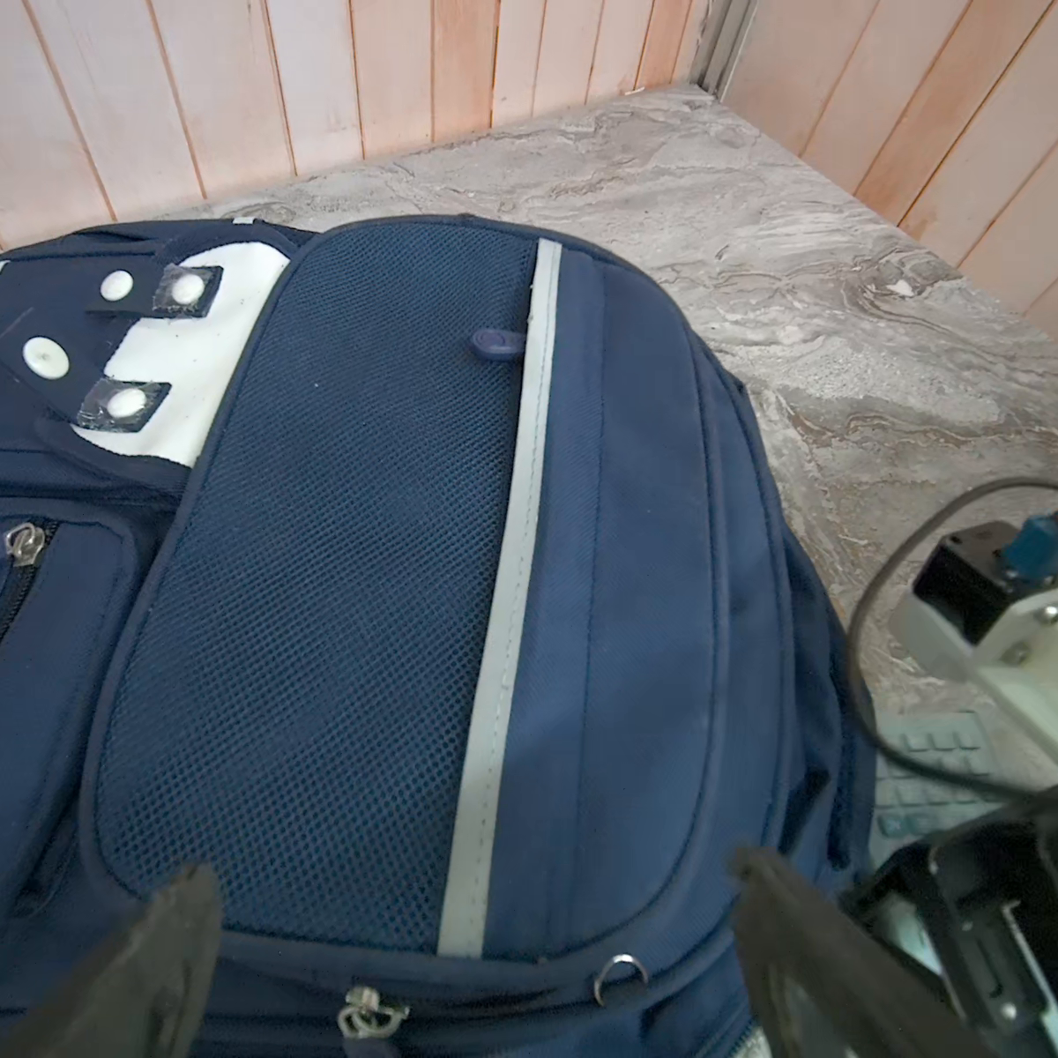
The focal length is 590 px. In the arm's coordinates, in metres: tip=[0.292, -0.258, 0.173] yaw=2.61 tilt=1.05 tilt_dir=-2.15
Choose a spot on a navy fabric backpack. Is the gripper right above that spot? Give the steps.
Navy fabric backpack: pixel (273, 553)
Where the gripper would land: (457, 907)
Error right in the picture ≈ -0.054 m
Error up in the picture ≈ 0.083 m
Picture right, in the arm's axes = (cos(yaw), sin(yaw)) = (cos(2.61), sin(2.61)) = (-0.862, 0.507)
Picture up, in the arm's axes = (-sin(yaw), cos(yaw)) = (-0.507, -0.862)
Move = error right * picture right + error up * picture up = -0.054 * (-0.862, 0.507) + 0.083 * (-0.507, -0.862) = (0.004, -0.099) m
New position = tip + move = (0.292, -0.258) + (0.004, -0.099) = (0.296, -0.357) m
Length of the move = sqrt(0.004^2 + (-0.099)^2) = 0.099 m
Lined up (within 0.02 m)? 0.099 >= 0.02, so no
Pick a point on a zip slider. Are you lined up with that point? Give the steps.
Zip slider: pixel (3, 548)
Where the gripper would land: (457, 907)
Error right in the picture ≈ -0.148 m
Error up in the picture ≈ 0.098 m
Picture right, in the arm's axes = (cos(yaw), sin(yaw)) = (cos(2.61), sin(2.61)) = (-0.862, 0.507)
Picture up, in the arm's axes = (-sin(yaw), cos(yaw)) = (-0.507, -0.862)
Move = error right * picture right + error up * picture up = -0.148 * (-0.862, 0.507) + 0.098 * (-0.507, -0.862) = (0.078, -0.160) m
New position = tip + move = (0.292, -0.258) + (0.078, -0.160) = (0.370, -0.418) m
Length of the move = sqrt(0.078^2 + (-0.160)^2) = 0.178 m
Lined up (within 0.02 m)? 0.178 >= 0.02, so no
